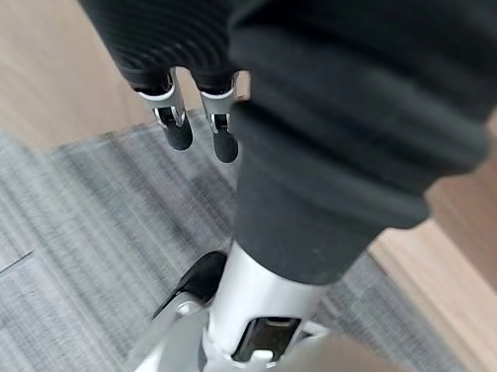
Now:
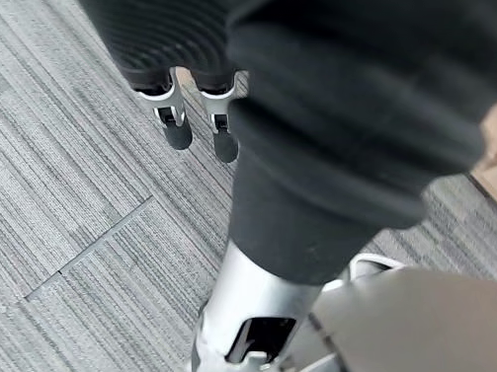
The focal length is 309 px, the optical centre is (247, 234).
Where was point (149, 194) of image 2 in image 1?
[31, 249]
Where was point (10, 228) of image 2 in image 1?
out of view
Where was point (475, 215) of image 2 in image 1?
[373, 292]
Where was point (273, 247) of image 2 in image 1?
on the gripper
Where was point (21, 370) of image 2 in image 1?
out of view
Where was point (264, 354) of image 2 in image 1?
on the gripper
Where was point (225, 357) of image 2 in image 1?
on the gripper
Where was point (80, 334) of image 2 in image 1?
out of view
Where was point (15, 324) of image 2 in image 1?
out of view
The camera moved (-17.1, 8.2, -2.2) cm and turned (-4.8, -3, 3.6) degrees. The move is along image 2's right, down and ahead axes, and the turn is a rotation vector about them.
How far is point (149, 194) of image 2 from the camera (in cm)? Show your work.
In image 1: (31, 249)
Lens distortion: small
Corrected for the turn = (31, 249) rotated by (4.8, 3, -3.6) degrees = (55, 236)
Shift in x = 55 - 149 = -94 px
Pixels from centre = 55 - 247 = -192 px
Depth = (focal length * move right - pixels from centre * move ahead) / shift = (309 * (-17.1) - (-192) * (-2.2)) / (-94) = (-5283.9 - 422.4) / (-94) = -5706.3 / (-94) = 60.7 cm
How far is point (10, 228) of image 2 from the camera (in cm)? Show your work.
In image 1: out of view, so can't triangulate
Estimated depth: about 60.3 cm
